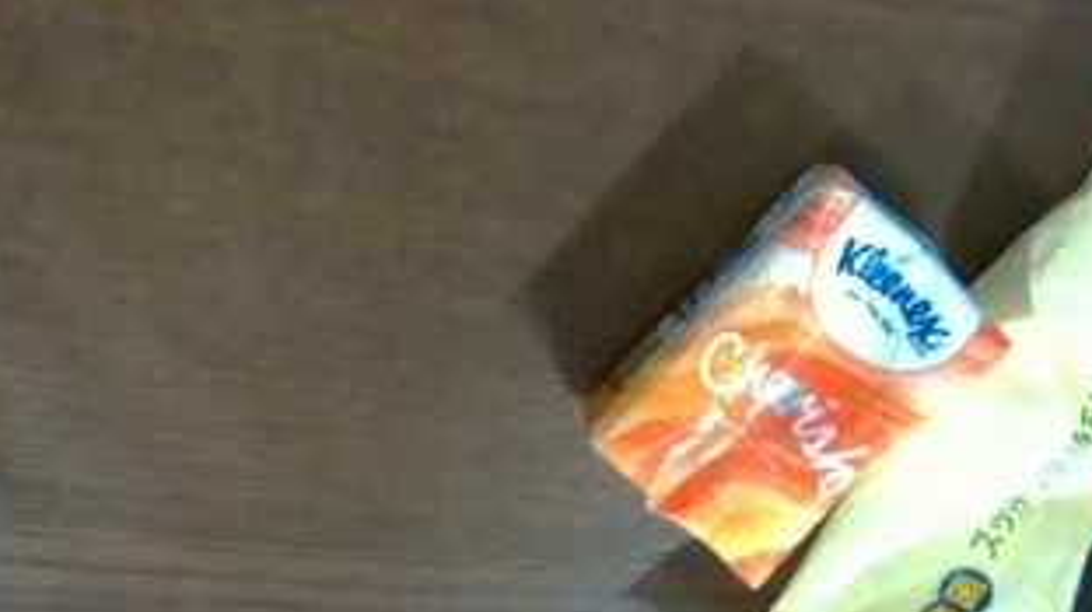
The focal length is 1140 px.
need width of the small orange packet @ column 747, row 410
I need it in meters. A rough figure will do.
About 0.05 meters.

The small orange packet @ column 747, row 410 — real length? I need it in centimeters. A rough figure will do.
About 8 centimeters.

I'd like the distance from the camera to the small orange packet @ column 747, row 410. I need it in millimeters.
About 228 millimeters.

